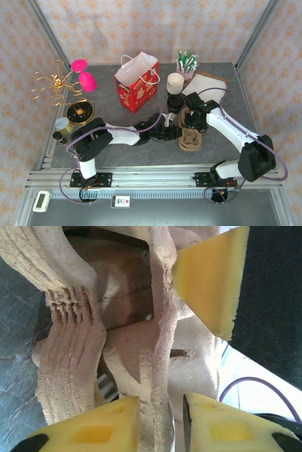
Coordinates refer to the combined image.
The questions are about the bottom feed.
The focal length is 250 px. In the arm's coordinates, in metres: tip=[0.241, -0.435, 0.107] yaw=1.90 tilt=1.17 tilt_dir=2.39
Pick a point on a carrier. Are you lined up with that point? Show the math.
Carrier: at (71, 346)
Going straight down, the gripper lands at: (17, 380)
Offset right in the picture ≈ -0.011 m (as if seen from straight overhead; perspective puts the point's pixel right of the landing spot)
Offset up in the picture ≈ 0.023 m
Picture right, in the arm's axes = (cos(yaw), sin(yaw)) = (cos(1.90), sin(1.90)) = (-0.323, 0.946)
Picture up, in the arm's axes = (-sin(yaw), cos(yaw)) = (-0.946, -0.323)
Move = offset right × picture right + offset up × picture up = -0.011 × (-0.323, 0.946) + 0.023 × (-0.946, -0.323) = (-0.018, -0.018) m
Target = tip + move = (0.241, -0.435) + (-0.018, -0.018) = (0.223, -0.453) m
Length of the move = √((-0.018)² + (-0.018)²) = 0.025 m
Lined up (within 0.02 m)? 0.025 ≥ 0.02, so no
